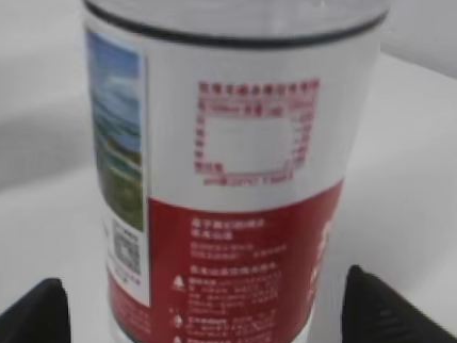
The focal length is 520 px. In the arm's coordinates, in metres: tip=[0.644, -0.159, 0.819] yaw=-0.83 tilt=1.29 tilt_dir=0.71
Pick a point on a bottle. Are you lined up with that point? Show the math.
Bottle: at (229, 70)
Spot straight below the gripper: (207, 311)
Gap right in the image ≈ -0.002 m
Gap up in the image ≈ 0.008 m
Image right, in the arm's axes = (cos(yaw), sin(yaw)) = (cos(-0.83), sin(-0.83)) = (0.675, -0.738)
Image up, in the arm's axes = (-sin(yaw), cos(yaw)) = (0.738, 0.675)
Move = gap right · image right + gap up · image up = -0.002 · (0.675, -0.738) + 0.008 · (0.738, 0.675) = (0.005, 0.007) m
Goal = tip + move = (0.644, -0.159) + (0.005, 0.007) = (0.649, -0.152) m
Distance to move = √(0.005² + 0.007²) = 0.009 m
Lined up (within 0.02 m)? 0.009 < 0.02, so yes
